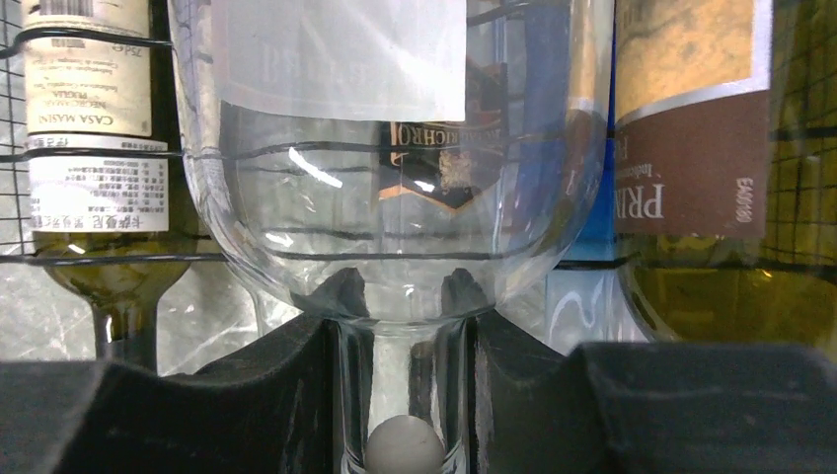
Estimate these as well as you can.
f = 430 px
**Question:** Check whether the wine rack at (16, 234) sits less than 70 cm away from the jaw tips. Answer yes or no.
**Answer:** yes

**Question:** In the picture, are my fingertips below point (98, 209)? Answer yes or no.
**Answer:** yes

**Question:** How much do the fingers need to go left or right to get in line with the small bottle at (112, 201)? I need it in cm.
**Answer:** left by 14.5 cm

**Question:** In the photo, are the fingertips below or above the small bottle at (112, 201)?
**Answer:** below

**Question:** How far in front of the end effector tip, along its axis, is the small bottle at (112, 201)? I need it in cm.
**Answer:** 6.1 cm

